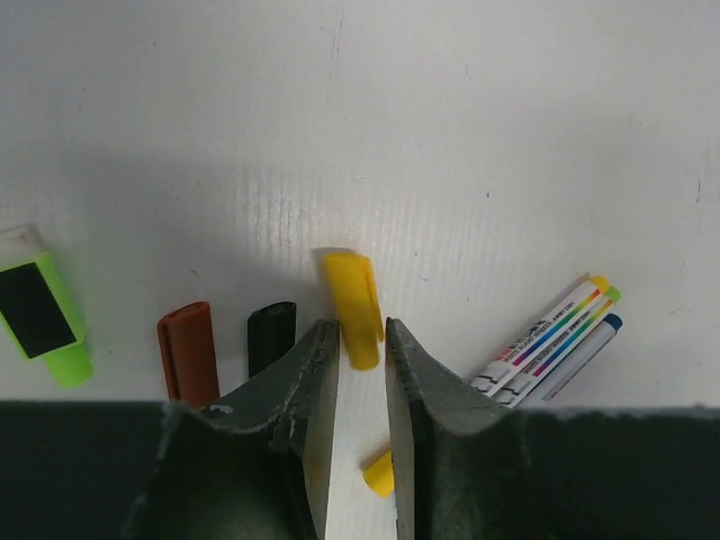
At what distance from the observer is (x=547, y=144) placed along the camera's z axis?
18.0 cm

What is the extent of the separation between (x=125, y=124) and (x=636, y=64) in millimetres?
207

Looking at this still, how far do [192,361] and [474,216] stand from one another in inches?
4.44

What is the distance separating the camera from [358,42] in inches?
5.33

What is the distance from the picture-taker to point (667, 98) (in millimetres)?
208

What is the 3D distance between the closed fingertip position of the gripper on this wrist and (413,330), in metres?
0.03

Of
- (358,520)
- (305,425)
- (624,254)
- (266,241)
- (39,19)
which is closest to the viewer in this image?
(305,425)

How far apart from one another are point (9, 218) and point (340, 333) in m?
0.10

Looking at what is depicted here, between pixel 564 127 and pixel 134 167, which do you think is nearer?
pixel 134 167

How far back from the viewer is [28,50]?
0.10 metres

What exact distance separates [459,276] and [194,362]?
0.10 meters

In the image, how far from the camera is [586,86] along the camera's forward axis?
0.598ft

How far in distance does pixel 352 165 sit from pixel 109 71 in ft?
0.23

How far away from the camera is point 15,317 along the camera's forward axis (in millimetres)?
102

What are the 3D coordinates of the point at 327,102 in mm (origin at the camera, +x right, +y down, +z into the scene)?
(-10, -53, 135)

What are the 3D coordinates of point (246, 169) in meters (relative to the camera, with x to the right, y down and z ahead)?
(-0.033, -0.031, 0.129)

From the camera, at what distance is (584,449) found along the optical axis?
0.103 ft

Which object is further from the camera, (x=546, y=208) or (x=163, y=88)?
(x=546, y=208)

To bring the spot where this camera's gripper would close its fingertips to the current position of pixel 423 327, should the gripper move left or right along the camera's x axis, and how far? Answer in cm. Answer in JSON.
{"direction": "right", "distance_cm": 2.4}

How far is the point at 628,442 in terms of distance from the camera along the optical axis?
0.03 m

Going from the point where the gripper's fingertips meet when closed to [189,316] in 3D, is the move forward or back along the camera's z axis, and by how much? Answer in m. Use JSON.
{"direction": "back", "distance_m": 0.027}

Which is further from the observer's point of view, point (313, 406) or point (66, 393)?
point (66, 393)

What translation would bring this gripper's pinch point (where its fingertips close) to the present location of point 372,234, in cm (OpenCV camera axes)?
(0.4, -3.2, 0.3)

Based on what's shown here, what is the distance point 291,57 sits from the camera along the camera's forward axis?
128mm

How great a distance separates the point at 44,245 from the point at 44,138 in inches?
1.03

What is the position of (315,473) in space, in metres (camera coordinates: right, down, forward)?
(-0.009, 0.042, 0.092)

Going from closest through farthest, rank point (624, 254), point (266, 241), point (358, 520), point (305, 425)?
point (305, 425)
point (266, 241)
point (358, 520)
point (624, 254)
